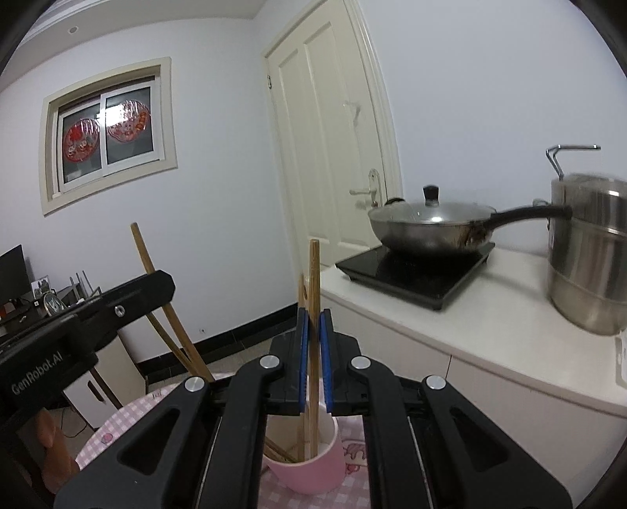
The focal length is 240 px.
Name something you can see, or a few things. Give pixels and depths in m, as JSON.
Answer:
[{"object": "steel lidded wok", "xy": [431, 225], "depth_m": 0.398}]

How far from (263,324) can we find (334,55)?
5.813 ft

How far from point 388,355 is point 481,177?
1.909 feet

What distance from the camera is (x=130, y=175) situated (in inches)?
44.00

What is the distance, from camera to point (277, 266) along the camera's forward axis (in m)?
1.743

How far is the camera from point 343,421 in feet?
0.901

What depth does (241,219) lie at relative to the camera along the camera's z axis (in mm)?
1546

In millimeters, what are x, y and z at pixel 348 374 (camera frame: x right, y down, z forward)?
(13, 42, 78)

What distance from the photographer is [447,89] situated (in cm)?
54.1

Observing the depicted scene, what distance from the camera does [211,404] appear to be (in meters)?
0.062

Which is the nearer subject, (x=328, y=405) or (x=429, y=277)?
(x=328, y=405)

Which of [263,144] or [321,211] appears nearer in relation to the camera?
[321,211]

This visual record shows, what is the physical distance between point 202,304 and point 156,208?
0.703m

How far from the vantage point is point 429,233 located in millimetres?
412

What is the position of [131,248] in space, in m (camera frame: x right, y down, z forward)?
(-1.111, -0.047, 1.193)

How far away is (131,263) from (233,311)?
787 mm

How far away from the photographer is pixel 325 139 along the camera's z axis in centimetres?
111.5

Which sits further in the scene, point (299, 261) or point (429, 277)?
point (299, 261)
